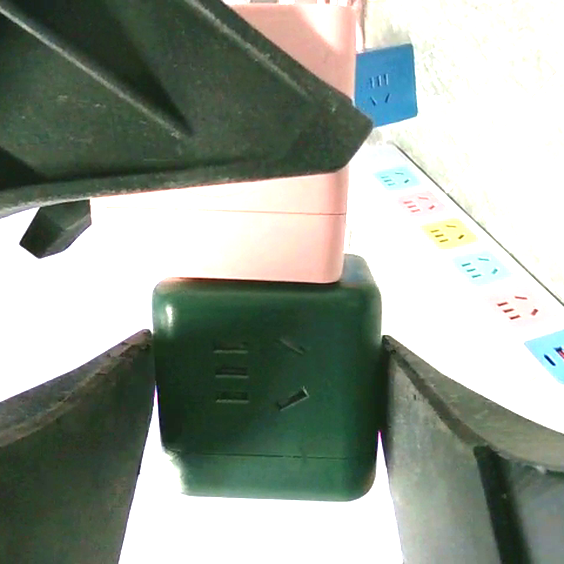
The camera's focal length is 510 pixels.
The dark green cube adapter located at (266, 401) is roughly 55mm across.
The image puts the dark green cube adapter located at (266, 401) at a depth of 123mm.
